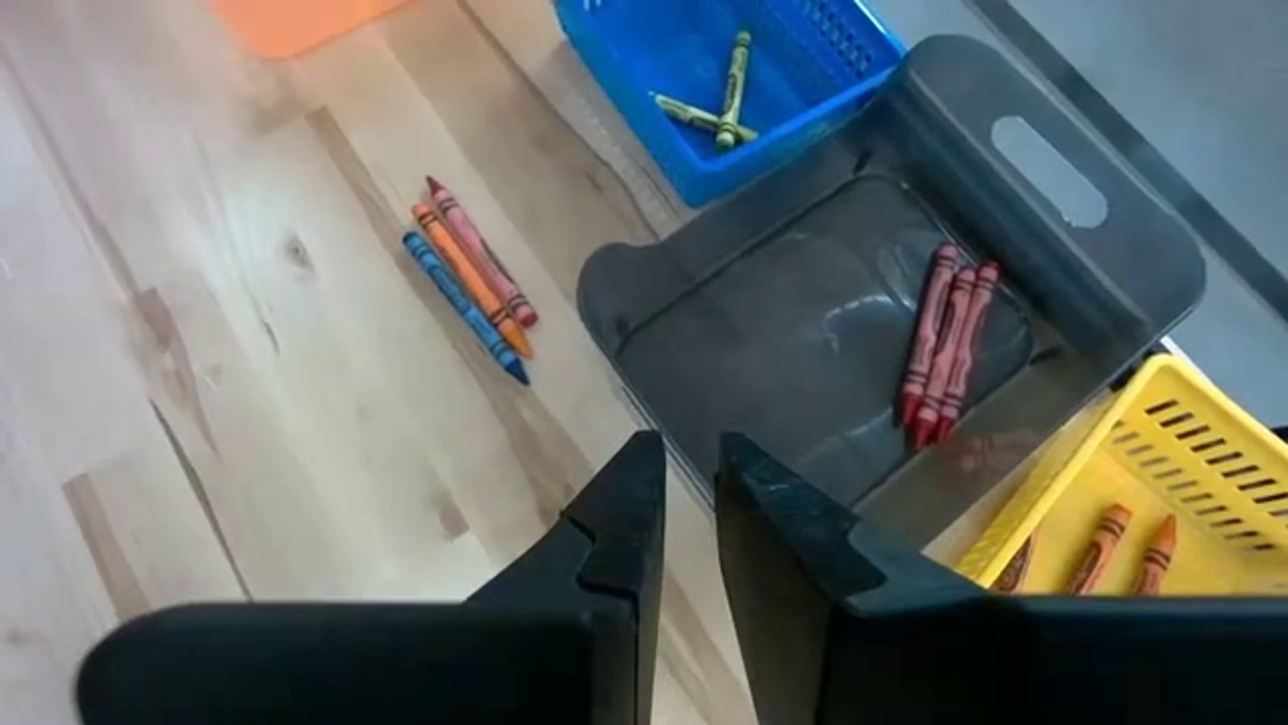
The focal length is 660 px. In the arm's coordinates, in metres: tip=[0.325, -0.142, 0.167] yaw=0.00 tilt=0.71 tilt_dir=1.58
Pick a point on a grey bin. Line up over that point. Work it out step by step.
Grey bin: pixel (808, 282)
Where the gripper would land: (669, 546)
Offset right in the image ≈ 0.066 m
Offset up in the image ≈ 0.119 m
Image right, in the arm's axes = (cos(yaw), sin(yaw)) = (cos(0.00), sin(0.00)) = (1.000, 0.000)
Image up, in the arm's axes = (-sin(yaw), cos(yaw)) = (0.000, 1.000)
Move = offset right × image right + offset up × image up = 0.066 × (1.000, 0.000) + 0.119 × (0.000, 1.000) = (0.066, 0.119) m
Target = tip + move = (0.325, -0.142) + (0.066, 0.119) = (0.391, -0.023) m
Distance to move = √(0.066² + 0.119²) = 0.136 m
Already lined up (within 0.02 m)? 0.136 ≥ 0.02, so no
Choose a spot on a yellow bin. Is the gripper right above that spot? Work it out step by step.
Yellow bin: pixel (1156, 474)
Where the gripper would land: (669, 546)
Offset right in the image ≈ 0.206 m
Offset up in the image ≈ 0.029 m
Image right, in the arm's axes = (cos(yaw), sin(yaw)) = (cos(0.00), sin(0.00)) = (1.000, 0.000)
Image up, in the arm's axes = (-sin(yaw), cos(yaw)) = (0.000, 1.000)
Move = offset right × image right + offset up × image up = 0.206 × (1.000, 0.000) + 0.029 × (0.000, 1.000) = (0.206, 0.029) m
Target = tip + move = (0.325, -0.142) + (0.206, 0.029) = (0.531, -0.113) m
Distance to move = √(0.206² + 0.029²) = 0.208 m
Lined up (within 0.02 m)? 0.208 ≥ 0.02, so no
